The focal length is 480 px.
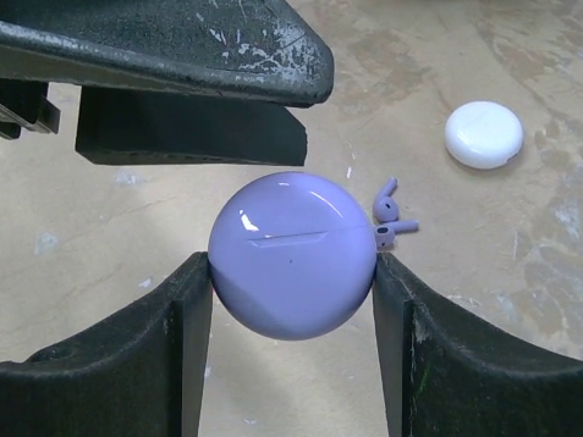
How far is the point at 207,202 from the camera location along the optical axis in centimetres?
32.9

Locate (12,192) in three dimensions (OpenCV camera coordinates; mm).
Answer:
(-207, -20, 356)

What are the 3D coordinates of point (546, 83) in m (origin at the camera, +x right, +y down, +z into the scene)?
(0.185, -0.098, 0.342)

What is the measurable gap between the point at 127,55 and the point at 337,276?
7.6 centimetres

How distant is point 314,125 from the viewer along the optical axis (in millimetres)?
350

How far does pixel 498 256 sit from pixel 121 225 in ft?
0.801

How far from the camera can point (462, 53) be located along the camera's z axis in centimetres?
36.7

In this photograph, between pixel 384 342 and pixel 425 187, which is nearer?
pixel 384 342

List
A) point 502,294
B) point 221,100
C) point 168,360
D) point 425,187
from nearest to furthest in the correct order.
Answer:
point 168,360 < point 221,100 < point 502,294 < point 425,187

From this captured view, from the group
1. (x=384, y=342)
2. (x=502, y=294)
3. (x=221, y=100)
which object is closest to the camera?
(x=384, y=342)

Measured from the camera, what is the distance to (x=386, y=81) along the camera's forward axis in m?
0.362

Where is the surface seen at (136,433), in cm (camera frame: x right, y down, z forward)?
(-2.5, 3.4, 7.7)

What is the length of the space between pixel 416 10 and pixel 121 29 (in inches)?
14.00

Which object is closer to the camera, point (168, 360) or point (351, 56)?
point (168, 360)

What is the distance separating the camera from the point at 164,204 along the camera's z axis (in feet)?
1.092

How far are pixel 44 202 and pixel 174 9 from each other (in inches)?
11.52

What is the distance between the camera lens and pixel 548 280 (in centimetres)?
27.3

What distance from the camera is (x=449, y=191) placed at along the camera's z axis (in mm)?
310

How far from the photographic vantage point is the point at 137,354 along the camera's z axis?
0.078 meters

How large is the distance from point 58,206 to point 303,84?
29.6cm

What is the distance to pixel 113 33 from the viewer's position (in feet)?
0.324

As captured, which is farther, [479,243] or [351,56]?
[351,56]

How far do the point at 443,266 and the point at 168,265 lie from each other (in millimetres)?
171
